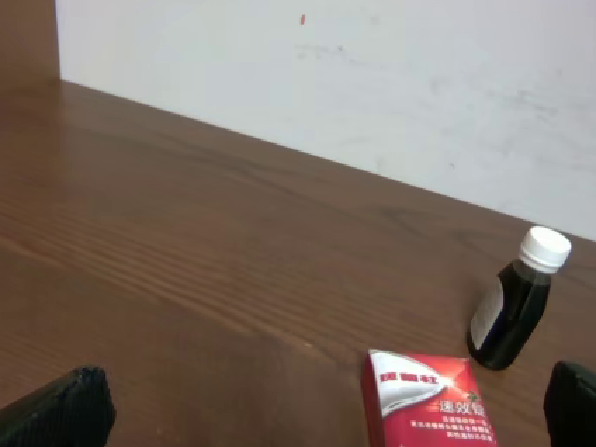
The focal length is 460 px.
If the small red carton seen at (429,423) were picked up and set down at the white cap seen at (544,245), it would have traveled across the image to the right.
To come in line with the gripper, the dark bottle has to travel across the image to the left.
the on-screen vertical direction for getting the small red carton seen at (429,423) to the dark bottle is up
